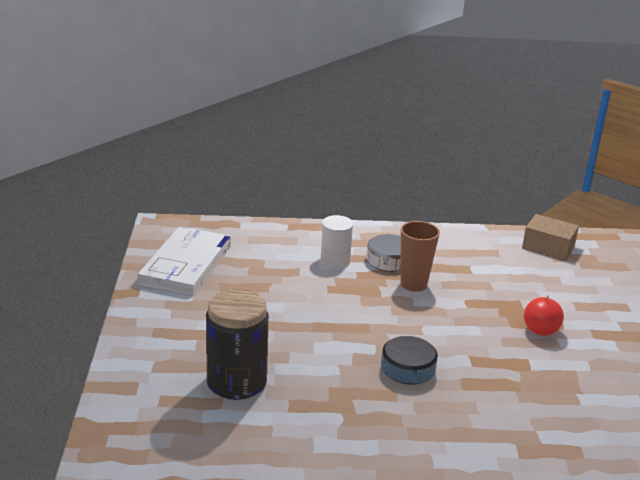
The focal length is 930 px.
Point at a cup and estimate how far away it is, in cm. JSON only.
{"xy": [417, 254], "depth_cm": 158.4}
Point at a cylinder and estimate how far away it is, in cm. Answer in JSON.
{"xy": [336, 242], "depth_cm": 165.4}
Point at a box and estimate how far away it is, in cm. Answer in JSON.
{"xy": [184, 261], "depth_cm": 163.3}
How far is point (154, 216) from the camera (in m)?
1.820
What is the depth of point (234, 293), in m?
1.338
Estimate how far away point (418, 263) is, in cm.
159.4
